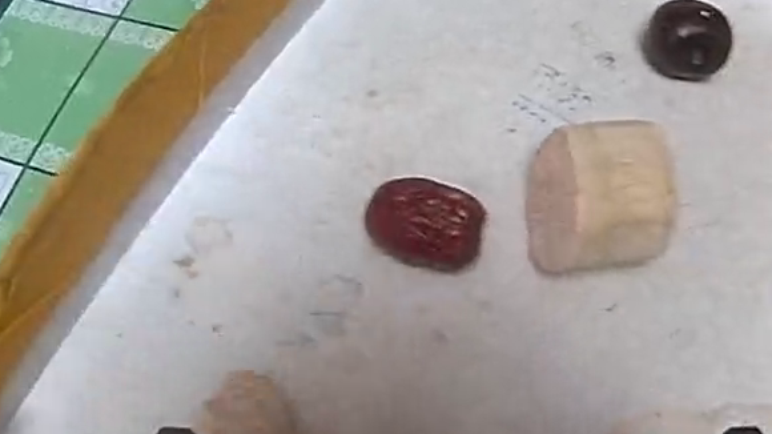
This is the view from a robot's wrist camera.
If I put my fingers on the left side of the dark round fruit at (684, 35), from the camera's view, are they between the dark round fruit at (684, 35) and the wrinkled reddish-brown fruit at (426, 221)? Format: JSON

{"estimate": "yes"}

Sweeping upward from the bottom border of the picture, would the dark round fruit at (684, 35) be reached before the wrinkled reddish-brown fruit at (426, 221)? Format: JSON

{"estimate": "no"}

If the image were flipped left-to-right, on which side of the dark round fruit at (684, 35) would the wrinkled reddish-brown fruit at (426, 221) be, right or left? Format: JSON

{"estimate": "right"}

